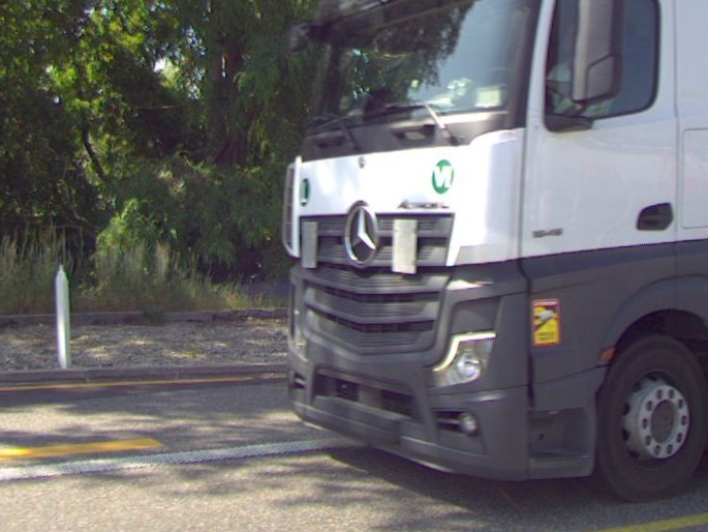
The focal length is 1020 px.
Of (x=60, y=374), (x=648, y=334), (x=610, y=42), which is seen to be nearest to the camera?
(x=648, y=334)

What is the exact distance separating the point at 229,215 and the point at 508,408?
13.0m

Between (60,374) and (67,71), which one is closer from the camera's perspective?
(60,374)

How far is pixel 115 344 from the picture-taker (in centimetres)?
1293

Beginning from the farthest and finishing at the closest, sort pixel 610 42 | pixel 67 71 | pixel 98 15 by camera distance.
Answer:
pixel 67 71 → pixel 98 15 → pixel 610 42

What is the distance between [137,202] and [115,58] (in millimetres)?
12529

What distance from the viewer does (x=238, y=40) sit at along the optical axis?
2063 centimetres

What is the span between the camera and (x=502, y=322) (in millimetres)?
6700

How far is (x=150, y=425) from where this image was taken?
795cm

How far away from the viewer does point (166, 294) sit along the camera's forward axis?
52.3ft

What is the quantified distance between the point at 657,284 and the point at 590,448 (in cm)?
102

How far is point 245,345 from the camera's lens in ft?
44.1

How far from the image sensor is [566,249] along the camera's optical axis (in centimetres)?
614

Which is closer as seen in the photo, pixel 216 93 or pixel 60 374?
pixel 60 374

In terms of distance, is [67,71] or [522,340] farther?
[67,71]

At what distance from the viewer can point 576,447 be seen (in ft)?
20.2

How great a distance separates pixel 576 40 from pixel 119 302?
889 cm

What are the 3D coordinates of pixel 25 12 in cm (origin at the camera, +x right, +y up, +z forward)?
(-850, 626, 2588)

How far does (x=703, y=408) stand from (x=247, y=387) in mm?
4751

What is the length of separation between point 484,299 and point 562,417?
98cm

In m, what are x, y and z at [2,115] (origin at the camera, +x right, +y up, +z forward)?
(-7.71, 3.16, 21.98)

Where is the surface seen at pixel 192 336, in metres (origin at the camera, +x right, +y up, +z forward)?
(-2.21, -0.93, 13.85)

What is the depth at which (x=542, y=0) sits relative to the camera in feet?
21.4
